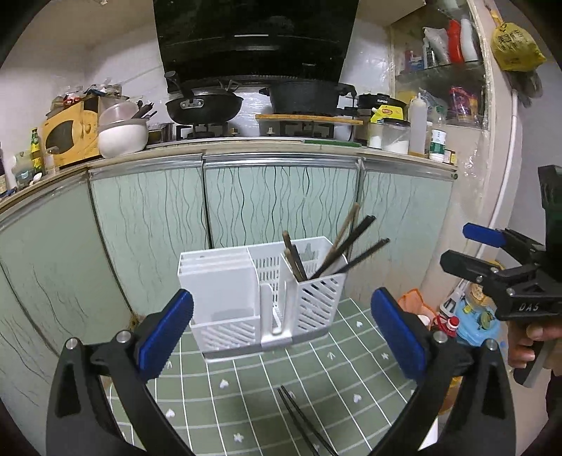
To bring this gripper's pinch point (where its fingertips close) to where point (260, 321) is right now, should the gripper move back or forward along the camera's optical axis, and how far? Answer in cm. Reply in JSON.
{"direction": "forward", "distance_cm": 17.4}

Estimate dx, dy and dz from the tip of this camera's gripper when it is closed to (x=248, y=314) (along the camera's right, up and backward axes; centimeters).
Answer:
(-4.7, -8.6, -17.1)

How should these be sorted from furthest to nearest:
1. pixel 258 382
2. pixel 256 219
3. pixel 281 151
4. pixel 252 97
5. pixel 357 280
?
pixel 252 97, pixel 357 280, pixel 256 219, pixel 281 151, pixel 258 382

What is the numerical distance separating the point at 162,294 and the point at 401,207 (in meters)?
0.94

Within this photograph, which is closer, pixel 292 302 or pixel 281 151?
pixel 292 302

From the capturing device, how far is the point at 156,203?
581 mm

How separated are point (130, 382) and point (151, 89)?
1357 millimetres

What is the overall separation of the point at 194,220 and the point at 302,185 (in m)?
0.34

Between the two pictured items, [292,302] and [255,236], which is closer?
[292,302]

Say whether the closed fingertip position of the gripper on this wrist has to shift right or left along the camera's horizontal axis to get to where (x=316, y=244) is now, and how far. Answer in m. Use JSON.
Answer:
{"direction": "right", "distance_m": 0.062}

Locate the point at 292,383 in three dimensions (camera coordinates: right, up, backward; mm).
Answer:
(19, -247, -290)

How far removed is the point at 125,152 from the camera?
512 millimetres

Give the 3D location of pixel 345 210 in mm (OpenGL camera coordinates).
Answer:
(198, 68, -643)

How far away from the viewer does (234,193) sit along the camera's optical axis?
1.955ft

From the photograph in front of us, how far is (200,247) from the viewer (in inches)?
25.95

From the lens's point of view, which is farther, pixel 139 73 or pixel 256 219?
pixel 139 73

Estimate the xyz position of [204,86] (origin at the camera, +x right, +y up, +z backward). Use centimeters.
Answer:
(-30.4, 57.9, -67.7)

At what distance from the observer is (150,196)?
569 millimetres

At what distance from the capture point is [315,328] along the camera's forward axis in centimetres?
35.2

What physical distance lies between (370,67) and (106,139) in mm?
1316

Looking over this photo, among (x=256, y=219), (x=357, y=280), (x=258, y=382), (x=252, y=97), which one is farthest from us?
(x=252, y=97)

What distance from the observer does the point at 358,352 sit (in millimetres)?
344

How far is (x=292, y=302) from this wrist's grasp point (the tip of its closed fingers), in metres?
0.18

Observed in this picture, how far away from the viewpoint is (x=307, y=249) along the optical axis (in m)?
0.37

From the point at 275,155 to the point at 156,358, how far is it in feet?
1.83

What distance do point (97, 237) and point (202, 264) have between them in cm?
64.9

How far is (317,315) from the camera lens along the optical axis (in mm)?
336
